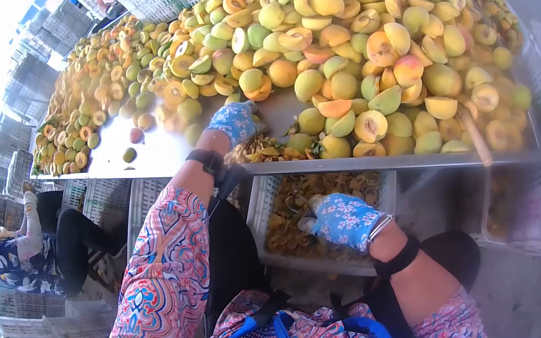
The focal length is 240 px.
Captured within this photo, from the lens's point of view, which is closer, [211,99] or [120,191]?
[211,99]

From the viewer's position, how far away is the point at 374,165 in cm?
36.3

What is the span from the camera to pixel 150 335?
0.170 m

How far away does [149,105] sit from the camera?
714 mm

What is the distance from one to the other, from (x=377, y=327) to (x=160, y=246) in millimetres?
285

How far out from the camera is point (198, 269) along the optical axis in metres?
0.304

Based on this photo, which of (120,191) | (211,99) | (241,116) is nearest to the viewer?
(241,116)

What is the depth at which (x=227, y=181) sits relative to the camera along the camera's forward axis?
0.407m

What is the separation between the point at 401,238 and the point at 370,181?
44.2cm

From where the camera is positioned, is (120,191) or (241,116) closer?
(241,116)

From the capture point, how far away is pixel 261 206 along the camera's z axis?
642 mm

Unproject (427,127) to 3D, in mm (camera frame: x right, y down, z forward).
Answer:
(280, -73, 357)

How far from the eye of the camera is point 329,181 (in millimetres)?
702

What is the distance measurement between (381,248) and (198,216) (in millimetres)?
254

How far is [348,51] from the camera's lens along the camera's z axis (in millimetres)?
395

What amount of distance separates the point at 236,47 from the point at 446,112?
46.2 centimetres

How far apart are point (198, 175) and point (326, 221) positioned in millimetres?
198

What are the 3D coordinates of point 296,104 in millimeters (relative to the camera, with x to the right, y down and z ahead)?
(58, -141, 516)

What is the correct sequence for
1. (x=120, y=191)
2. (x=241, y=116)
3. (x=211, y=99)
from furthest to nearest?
1. (x=120, y=191)
2. (x=211, y=99)
3. (x=241, y=116)

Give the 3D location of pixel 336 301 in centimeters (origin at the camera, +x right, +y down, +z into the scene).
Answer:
(13.4, 26.8, 42.0)

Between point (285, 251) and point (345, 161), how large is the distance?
0.365 metres

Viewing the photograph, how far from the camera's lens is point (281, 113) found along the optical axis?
0.522m
